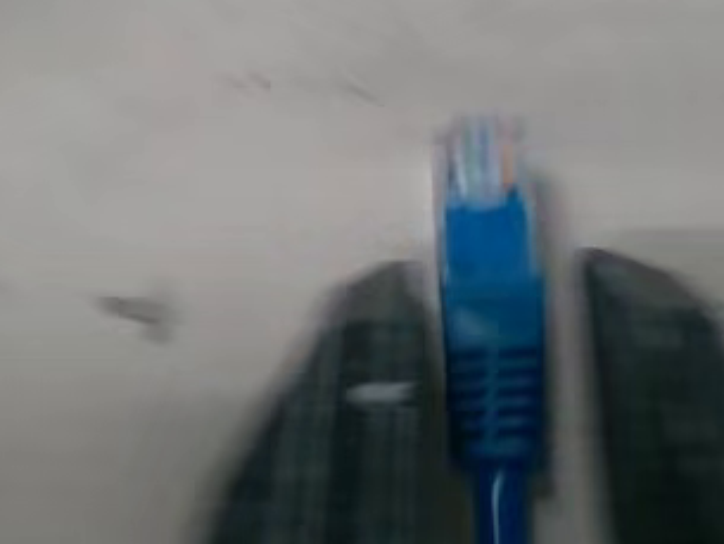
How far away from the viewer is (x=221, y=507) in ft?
0.243

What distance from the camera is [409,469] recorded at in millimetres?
75

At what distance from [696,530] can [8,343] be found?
0.234 ft

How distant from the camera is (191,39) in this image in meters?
0.119

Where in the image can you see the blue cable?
(487, 302)

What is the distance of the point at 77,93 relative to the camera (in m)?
0.116

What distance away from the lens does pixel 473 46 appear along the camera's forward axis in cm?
11.9

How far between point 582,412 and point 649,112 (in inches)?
1.63

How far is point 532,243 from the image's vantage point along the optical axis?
96mm

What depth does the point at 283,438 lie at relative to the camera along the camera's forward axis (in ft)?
0.256

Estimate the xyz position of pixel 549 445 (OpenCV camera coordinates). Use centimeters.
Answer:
(1.8, 1.7, 9.2)

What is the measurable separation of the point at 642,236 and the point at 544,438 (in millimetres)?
30

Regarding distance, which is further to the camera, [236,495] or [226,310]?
[226,310]

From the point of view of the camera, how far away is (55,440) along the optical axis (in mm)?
98

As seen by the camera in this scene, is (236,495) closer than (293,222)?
Yes

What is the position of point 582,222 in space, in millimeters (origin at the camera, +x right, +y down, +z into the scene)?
(26, -6, 109)

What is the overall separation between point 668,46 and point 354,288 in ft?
0.179
